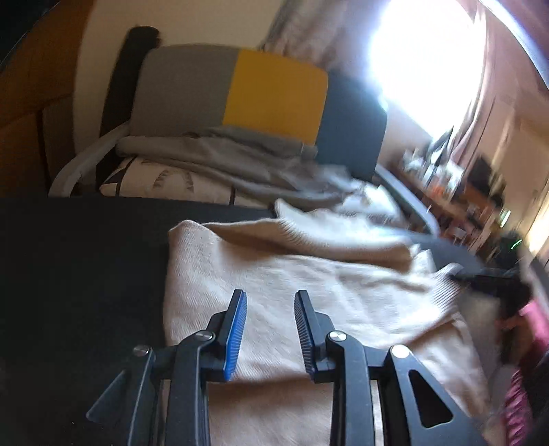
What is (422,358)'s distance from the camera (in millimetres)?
183

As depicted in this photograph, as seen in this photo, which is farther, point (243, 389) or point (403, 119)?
point (403, 119)

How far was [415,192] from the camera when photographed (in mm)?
1085

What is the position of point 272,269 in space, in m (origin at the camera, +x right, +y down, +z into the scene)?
(0.004, 0.034, 0.234)

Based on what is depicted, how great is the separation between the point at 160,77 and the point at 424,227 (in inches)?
45.69

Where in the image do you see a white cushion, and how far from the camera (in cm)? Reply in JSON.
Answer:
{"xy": [164, 181], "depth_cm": 49.4}

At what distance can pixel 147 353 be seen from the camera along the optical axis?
0.203ft

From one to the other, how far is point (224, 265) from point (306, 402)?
159 mm

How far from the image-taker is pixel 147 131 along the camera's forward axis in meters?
0.617

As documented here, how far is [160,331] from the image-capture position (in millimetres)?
170

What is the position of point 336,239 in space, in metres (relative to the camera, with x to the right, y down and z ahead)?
(0.094, 0.002, 0.285)

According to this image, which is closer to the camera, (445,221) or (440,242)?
(440,242)

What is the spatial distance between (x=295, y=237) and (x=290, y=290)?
0.065m

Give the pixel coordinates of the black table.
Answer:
(79,260)

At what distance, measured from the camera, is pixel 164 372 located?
6.1 centimetres

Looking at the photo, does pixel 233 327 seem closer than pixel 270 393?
Yes

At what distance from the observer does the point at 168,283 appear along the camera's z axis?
17.8cm

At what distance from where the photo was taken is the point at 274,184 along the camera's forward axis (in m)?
0.600

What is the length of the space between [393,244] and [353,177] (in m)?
0.696

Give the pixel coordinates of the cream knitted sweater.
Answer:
(312, 290)
